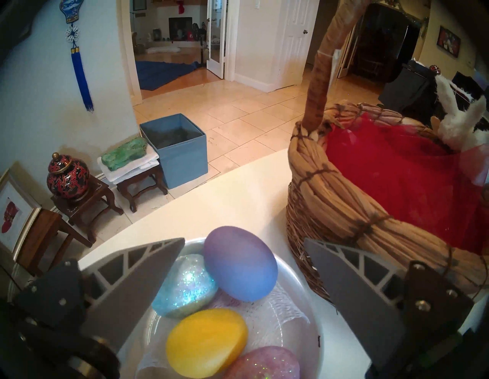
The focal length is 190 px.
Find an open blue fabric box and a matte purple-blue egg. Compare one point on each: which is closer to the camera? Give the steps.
Open blue fabric box: at (175, 151), depth ≈ 108.1 cm
Matte purple-blue egg: at (239, 263), depth ≈ 10.5 cm
Compare the depths: 10.5 < 108.1
Answer: matte purple-blue egg
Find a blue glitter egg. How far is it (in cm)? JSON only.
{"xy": [183, 288], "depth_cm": 11.4}
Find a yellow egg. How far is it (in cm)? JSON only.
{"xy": [207, 342], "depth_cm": 9.5}
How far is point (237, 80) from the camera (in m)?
3.025
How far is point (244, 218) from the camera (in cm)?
22.3
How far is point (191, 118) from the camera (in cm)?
200.7
